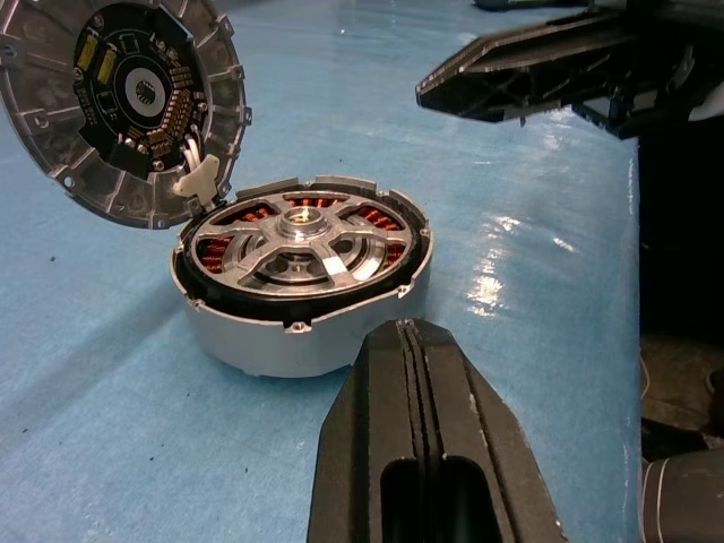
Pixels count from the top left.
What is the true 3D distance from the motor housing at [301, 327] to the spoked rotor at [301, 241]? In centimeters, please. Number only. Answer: 3.6
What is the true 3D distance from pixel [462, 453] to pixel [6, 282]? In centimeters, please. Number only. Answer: 23.4
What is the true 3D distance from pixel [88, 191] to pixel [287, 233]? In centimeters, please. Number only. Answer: 6.4
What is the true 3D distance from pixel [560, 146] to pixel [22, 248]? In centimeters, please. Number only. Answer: 32.0
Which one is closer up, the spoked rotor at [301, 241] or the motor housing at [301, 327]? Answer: motor housing
